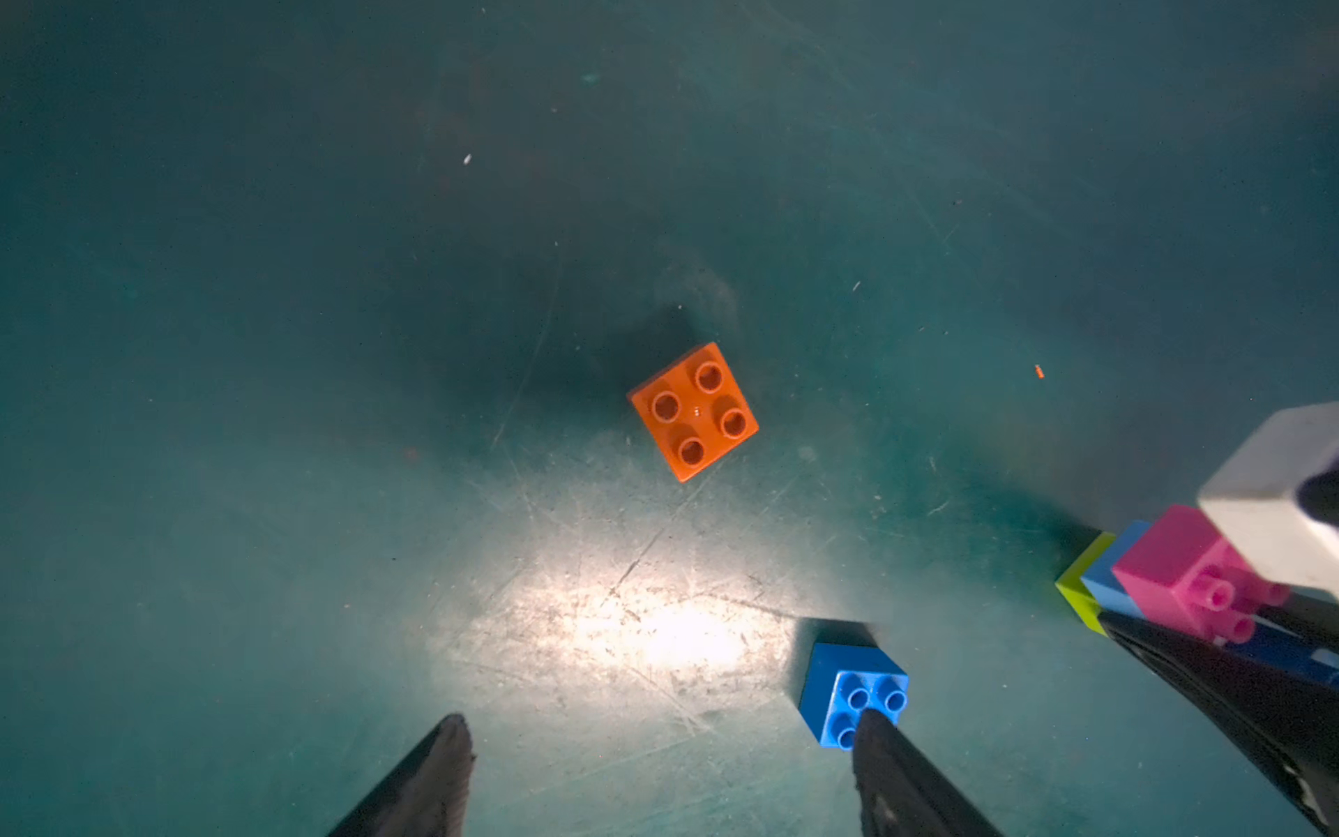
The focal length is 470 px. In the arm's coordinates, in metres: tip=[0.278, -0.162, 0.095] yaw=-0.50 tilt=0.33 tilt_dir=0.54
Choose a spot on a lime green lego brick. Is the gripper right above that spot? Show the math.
Lime green lego brick: pixel (1071, 588)
Where the gripper would land: (624, 544)
Gap right in the image: about 0.193 m
Gap up in the image: about -0.027 m
Image right, in the arm's axes = (cos(yaw), sin(yaw)) = (cos(-0.50), sin(-0.50)) = (0.878, -0.479)
Image up, in the arm's axes = (-sin(yaw), cos(yaw)) = (0.479, 0.878)
Move = gap right * image right + gap up * image up = 0.193 * (0.878, -0.479) + (-0.027) * (0.479, 0.878) = (0.157, -0.116) m
New position = tip + move = (0.278, -0.162) + (0.157, -0.116) = (0.435, -0.278) m
Length of the move = sqrt(0.157^2 + (-0.116)^2) = 0.195 m
Lined up (within 0.02 m)? 0.195 >= 0.02, so no
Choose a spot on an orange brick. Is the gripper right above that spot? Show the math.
Orange brick: pixel (690, 402)
Where the gripper would land: (624, 544)
Gap right in the image: about 0.020 m
Gap up in the image: about 0.051 m
Image right, in the arm's axes = (cos(yaw), sin(yaw)) = (cos(-0.50), sin(-0.50)) = (0.878, -0.479)
Image up, in the arm's axes = (-sin(yaw), cos(yaw)) = (0.479, 0.878)
Move = gap right * image right + gap up * image up = 0.020 * (0.878, -0.479) + 0.051 * (0.479, 0.878) = (0.042, 0.035) m
New position = tip + move = (0.278, -0.162) + (0.042, 0.035) = (0.320, -0.127) m
Length of the move = sqrt(0.042^2 + 0.035^2) = 0.055 m
Lined up (within 0.02 m)? 0.055 >= 0.02, so no
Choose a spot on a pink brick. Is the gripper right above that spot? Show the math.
Pink brick: pixel (1192, 582)
Where the gripper would land: (624, 544)
Gap right in the image: about 0.189 m
Gap up in the image: about -0.005 m
Image right, in the arm's axes = (cos(yaw), sin(yaw)) = (cos(-0.50), sin(-0.50)) = (0.878, -0.479)
Image up, in the arm's axes = (-sin(yaw), cos(yaw)) = (0.479, 0.878)
Move = gap right * image right + gap up * image up = 0.189 * (0.878, -0.479) + (-0.005) * (0.479, 0.878) = (0.164, -0.095) m
New position = tip + move = (0.278, -0.162) + (0.164, -0.095) = (0.442, -0.257) m
Length of the move = sqrt(0.164^2 + (-0.095)^2) = 0.190 m
Lined up (within 0.02 m)? 0.190 >= 0.02, so no
